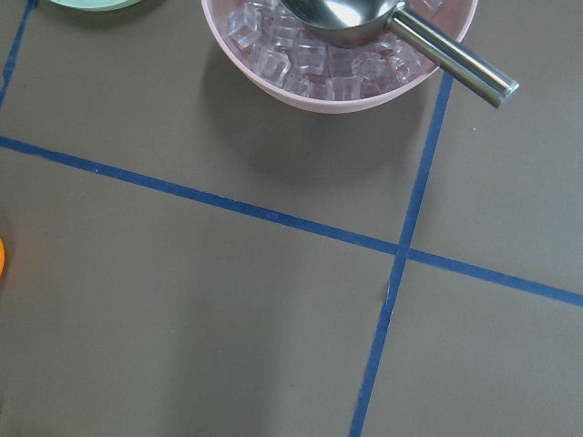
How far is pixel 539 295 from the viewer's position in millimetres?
369

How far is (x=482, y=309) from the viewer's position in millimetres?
370

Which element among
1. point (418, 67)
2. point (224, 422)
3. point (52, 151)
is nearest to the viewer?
point (418, 67)

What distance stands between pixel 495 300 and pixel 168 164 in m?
0.32

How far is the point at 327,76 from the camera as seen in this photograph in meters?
0.34

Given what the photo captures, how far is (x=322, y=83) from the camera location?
335 mm

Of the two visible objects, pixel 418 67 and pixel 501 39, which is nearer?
pixel 418 67

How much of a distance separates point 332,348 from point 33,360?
0.27 m

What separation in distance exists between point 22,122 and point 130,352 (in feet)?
0.78

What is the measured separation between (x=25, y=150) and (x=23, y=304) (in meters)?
0.14

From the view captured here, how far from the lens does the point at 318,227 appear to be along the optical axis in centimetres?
37.9

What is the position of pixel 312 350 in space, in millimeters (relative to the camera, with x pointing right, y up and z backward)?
(18, -118, -370)

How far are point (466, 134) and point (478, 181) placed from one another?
0.146ft

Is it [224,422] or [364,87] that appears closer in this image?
[364,87]

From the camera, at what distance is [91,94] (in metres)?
0.39

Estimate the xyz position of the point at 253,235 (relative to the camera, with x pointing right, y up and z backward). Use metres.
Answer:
(-0.035, -0.016, -0.380)

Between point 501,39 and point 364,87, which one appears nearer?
point 364,87

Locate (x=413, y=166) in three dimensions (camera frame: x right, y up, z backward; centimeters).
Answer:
(10.9, 4.6, -38.2)

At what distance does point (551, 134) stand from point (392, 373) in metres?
0.26

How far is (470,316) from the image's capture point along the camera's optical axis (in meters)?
0.37

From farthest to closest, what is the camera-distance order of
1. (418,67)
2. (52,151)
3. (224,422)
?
(52,151) → (224,422) → (418,67)

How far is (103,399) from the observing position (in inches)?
14.59

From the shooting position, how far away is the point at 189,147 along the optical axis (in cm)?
38.8
